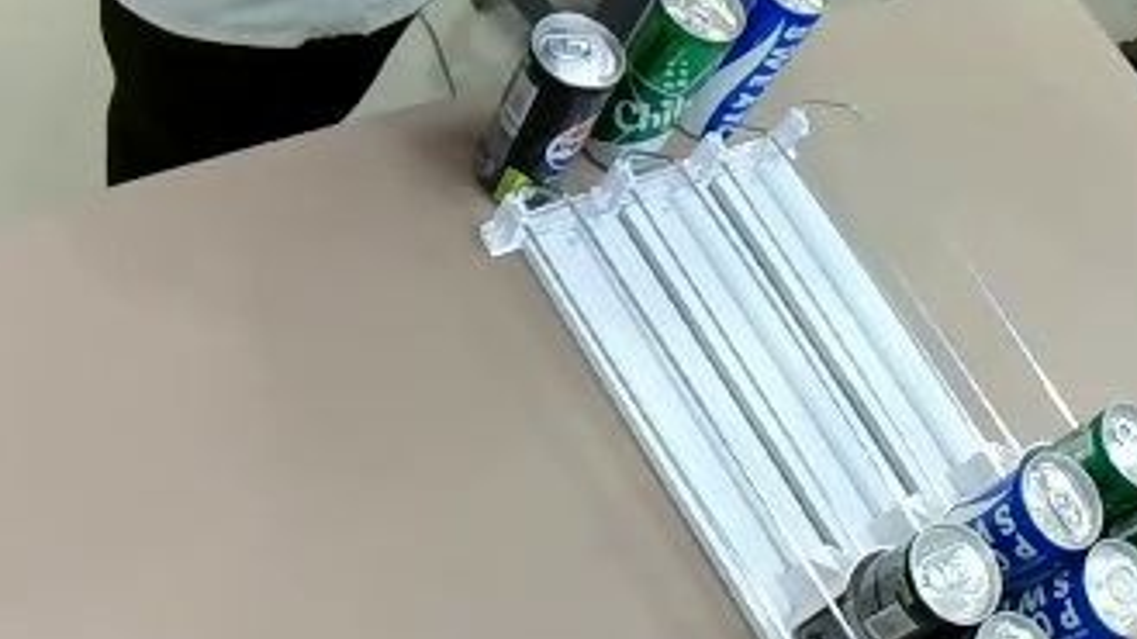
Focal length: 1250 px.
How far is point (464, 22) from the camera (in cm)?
196.5
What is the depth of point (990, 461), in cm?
76.1
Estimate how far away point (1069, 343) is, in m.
0.871
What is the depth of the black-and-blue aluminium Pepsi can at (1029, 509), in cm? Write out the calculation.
Real size ≈ 5.2 cm
Endpoints: (1006, 478), (1068, 561)
Size in pixels = √((1068 - 1006)² + (561 - 478)²) = 104 px
Distance = focal length × real size / size in pixels = 1250 × 5.2 / 104 = 62.5 cm
